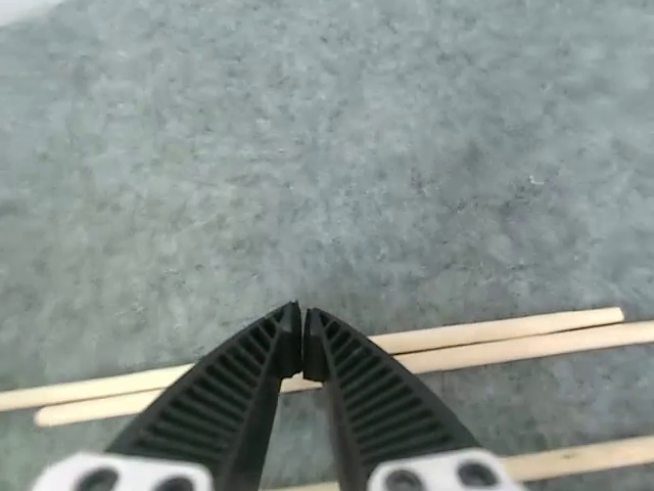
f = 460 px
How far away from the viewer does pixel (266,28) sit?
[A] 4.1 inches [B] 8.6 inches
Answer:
B
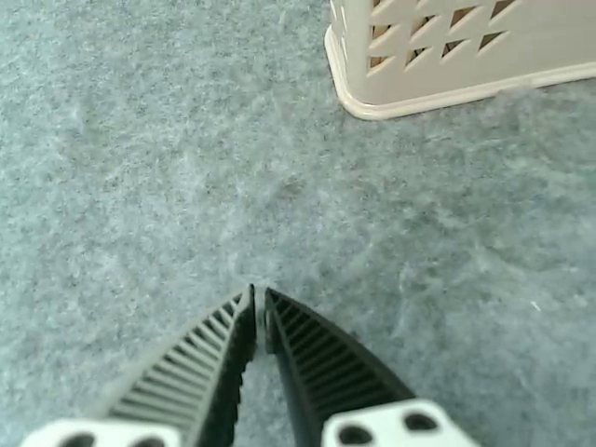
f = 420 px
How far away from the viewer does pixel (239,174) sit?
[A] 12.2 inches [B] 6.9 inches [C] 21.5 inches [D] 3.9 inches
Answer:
B
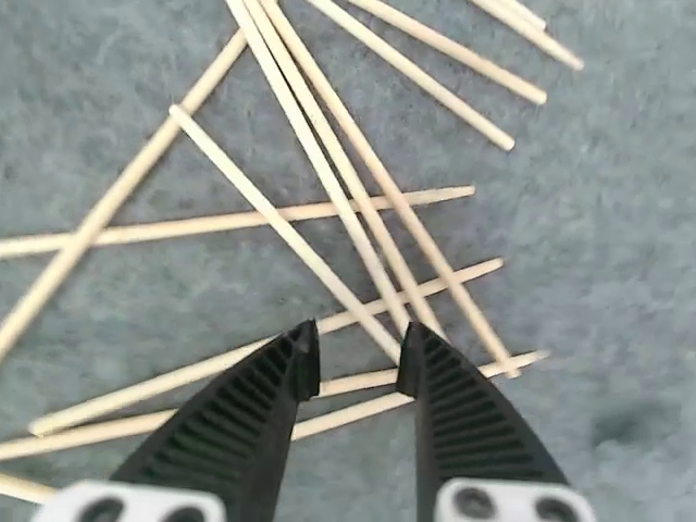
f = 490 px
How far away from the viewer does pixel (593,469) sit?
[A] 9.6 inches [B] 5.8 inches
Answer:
A
